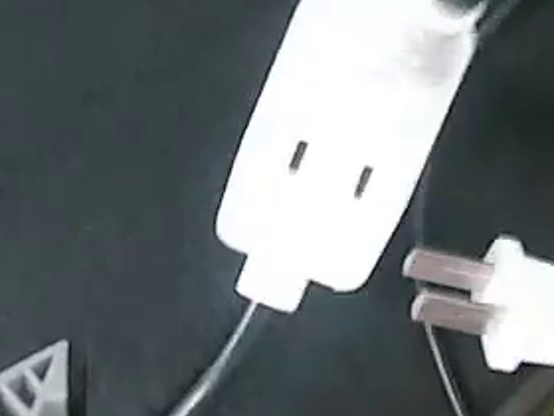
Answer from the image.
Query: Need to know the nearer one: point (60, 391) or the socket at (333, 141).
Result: point (60, 391)
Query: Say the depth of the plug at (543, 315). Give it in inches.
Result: 6.7
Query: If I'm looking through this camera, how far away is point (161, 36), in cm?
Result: 17.5
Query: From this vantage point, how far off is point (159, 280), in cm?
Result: 17.7
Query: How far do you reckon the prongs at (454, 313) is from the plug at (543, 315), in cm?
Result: 1.5
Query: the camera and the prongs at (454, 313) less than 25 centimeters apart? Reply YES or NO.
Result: YES
